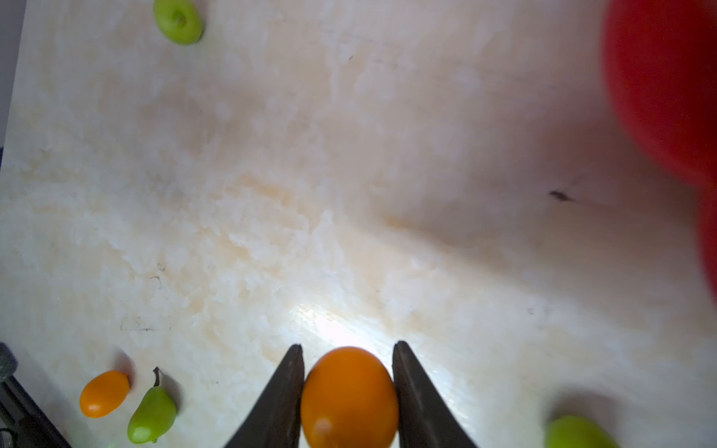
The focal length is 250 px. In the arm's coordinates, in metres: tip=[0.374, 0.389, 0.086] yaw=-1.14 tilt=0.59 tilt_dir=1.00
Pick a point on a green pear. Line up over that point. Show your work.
Green pear: at (155, 414)
Going straight down, the gripper lands at: (346, 356)
Error right in the image ~ -0.185 m
Error up in the image ~ -0.102 m
Image right, in the arm's axes = (cos(yaw), sin(yaw)) = (cos(-1.14), sin(-1.14)) = (0.418, -0.909)
Image up, in the arm's axes = (-sin(yaw), cos(yaw)) = (0.909, 0.418)
Move = error right * image right + error up * image up = -0.185 * (0.418, -0.909) + (-0.102) * (0.909, 0.418) = (-0.170, 0.126) m
Target = tip + move = (0.374, 0.389) + (-0.170, 0.126) = (0.204, 0.515) m
Length of the move = sqrt((-0.170)**2 + 0.126**2) = 0.212 m
Lined up before moving (within 0.02 m)? 0.212 >= 0.02, so no
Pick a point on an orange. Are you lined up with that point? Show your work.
Orange: at (349, 402)
Going straight down, the gripper lands at: (346, 356)
Error right in the image ~ 0.008 m
Error up in the image ~ -0.002 m
Image right, in the arm's axes = (cos(yaw), sin(yaw)) = (cos(-1.14), sin(-1.14)) = (0.418, -0.909)
Image up, in the arm's axes = (-sin(yaw), cos(yaw)) = (0.909, 0.418)
Move = error right * image right + error up * image up = 0.008 * (0.418, -0.909) + (-0.002) * (0.909, 0.418) = (0.002, -0.008) m
Target = tip + move = (0.374, 0.389) + (0.002, -0.008) = (0.376, 0.381) m
Length of the move = sqrt(0.002**2 + (-0.008)**2) = 0.008 m
Lined up (within 0.02 m)? 0.008 < 0.02, so yes
